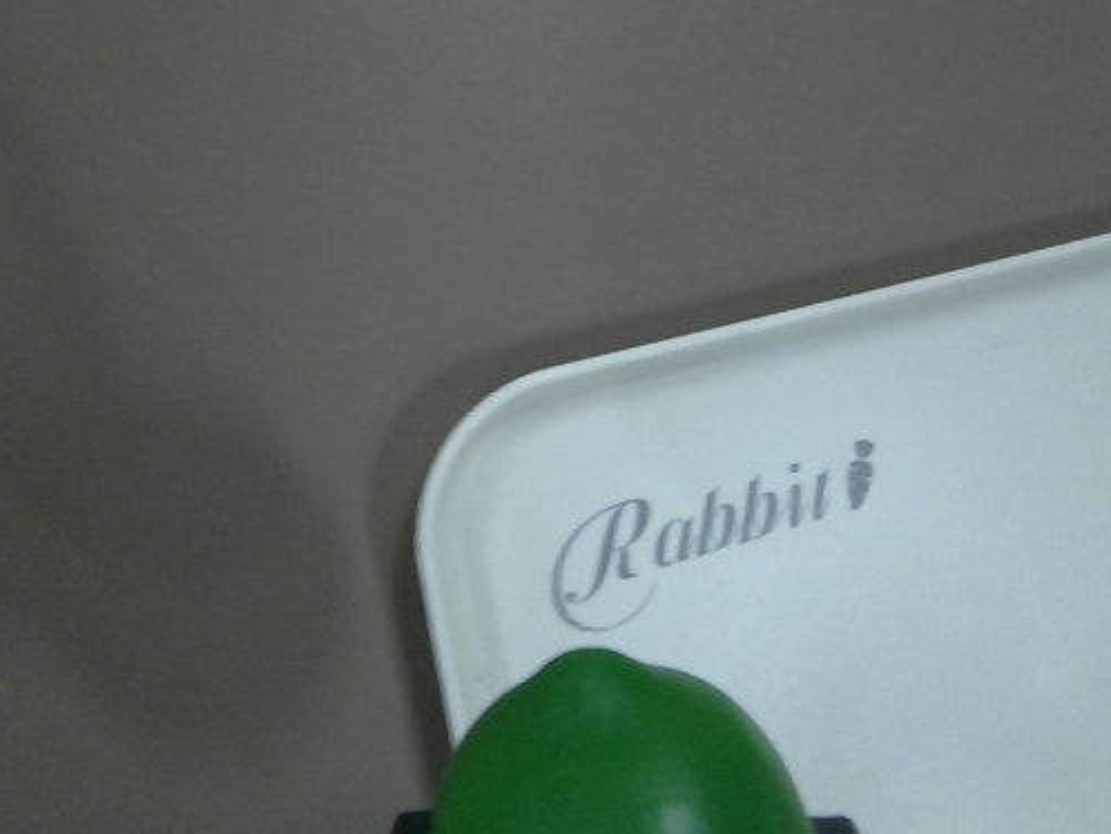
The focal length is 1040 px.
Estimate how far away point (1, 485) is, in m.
0.21
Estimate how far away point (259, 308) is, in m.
0.22
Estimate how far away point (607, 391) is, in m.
0.24
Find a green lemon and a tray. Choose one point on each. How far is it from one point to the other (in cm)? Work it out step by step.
Green lemon: pixel (607, 743), depth ≈ 13.3 cm
Tray: pixel (940, 516), depth ≈ 26.8 cm
Offset in the image plane ≈ 9.3 cm
Depth offset = 26.8 - 13.3 = 13.5 cm
Total distance = sqrt(offset in the image plane^2 + depth offset^2) = sqrt(9.3^2 + 13.5^2) = 16.4 cm
